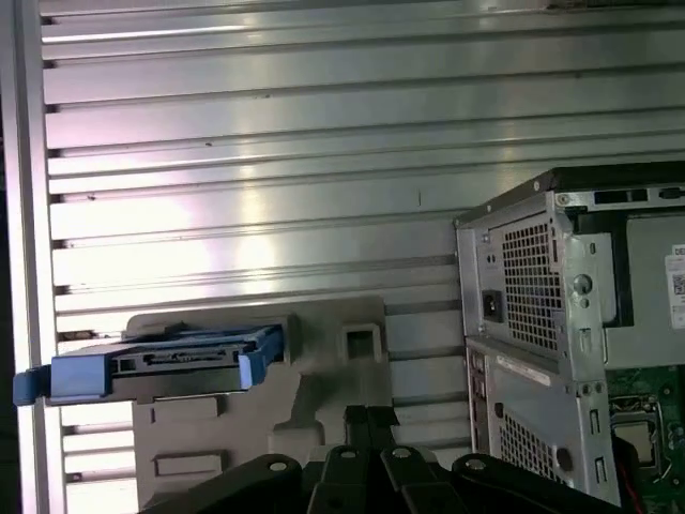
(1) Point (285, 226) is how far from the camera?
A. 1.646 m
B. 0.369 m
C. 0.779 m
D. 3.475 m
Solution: B.
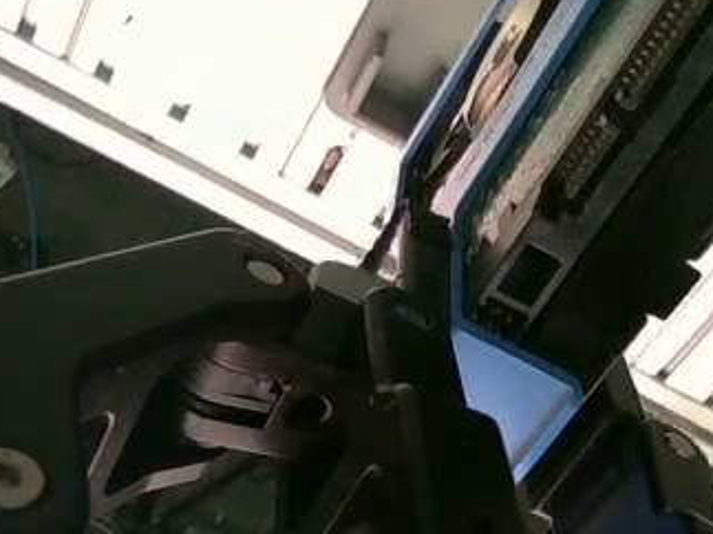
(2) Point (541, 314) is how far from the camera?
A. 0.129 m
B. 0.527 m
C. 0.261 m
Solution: A.
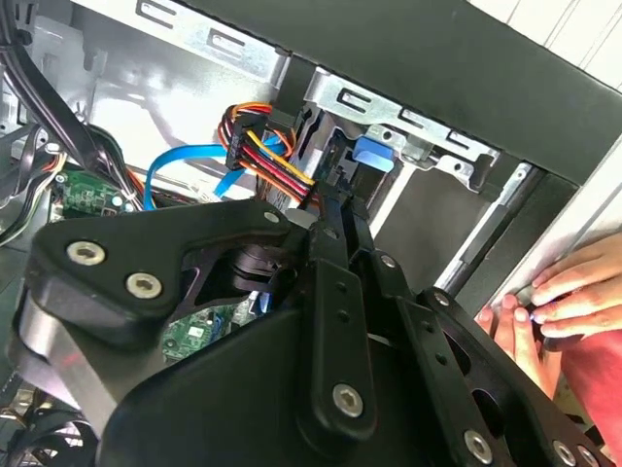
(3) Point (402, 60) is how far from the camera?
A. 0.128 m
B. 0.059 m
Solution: A.
